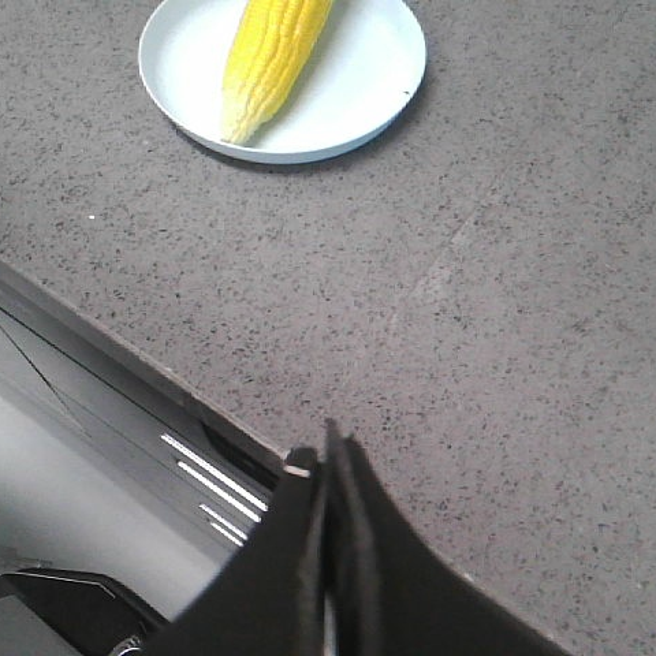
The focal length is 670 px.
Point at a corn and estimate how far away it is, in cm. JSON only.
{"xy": [276, 34], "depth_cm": 40.5}
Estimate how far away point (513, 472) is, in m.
0.320
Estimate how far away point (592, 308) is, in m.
0.366
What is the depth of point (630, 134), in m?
0.430
